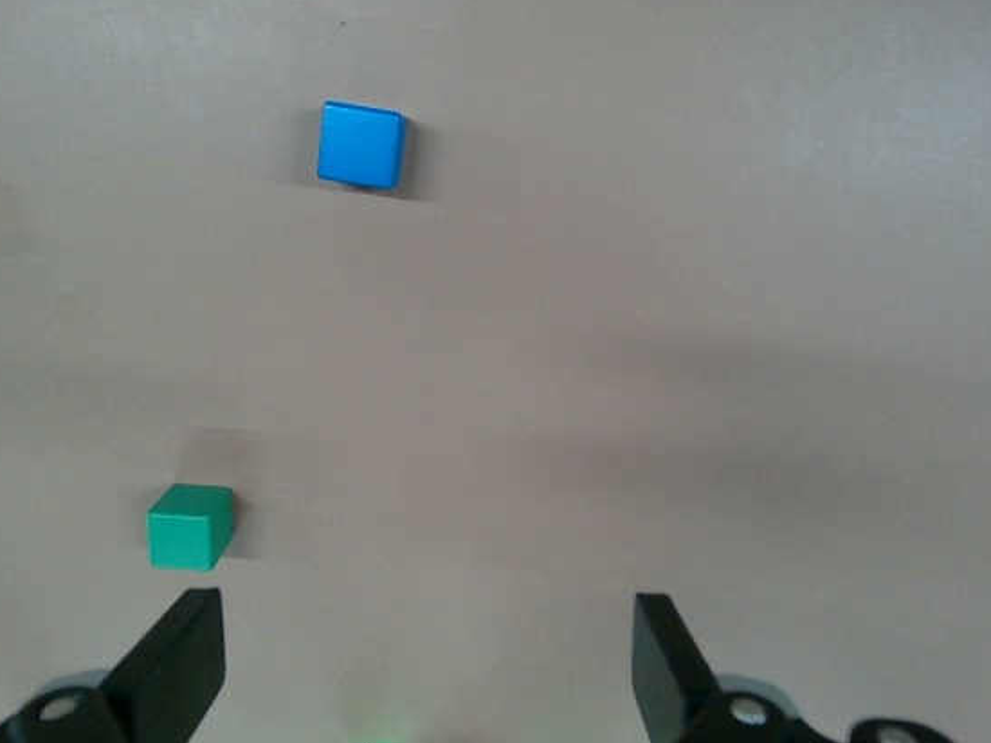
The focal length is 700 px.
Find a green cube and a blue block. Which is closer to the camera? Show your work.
Green cube: at (191, 520), depth ≈ 53.5 cm
Blue block: at (363, 137), depth ≈ 45.4 cm
Compare the depths: 45.4 < 53.5
Answer: blue block
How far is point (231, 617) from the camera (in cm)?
61.7
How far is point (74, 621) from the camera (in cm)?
61.7
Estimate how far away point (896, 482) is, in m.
0.584
